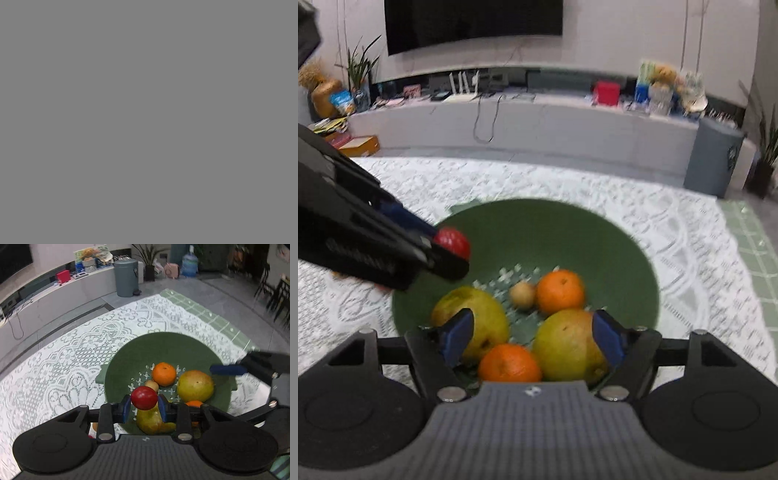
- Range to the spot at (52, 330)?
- 103.8cm
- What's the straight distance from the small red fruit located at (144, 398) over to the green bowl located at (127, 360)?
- 10.9cm
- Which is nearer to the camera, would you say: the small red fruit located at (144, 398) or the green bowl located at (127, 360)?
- The small red fruit
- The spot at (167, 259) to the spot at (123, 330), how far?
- 218.1cm
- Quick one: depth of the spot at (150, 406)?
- 15.1cm
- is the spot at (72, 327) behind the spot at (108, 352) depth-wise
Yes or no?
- Yes
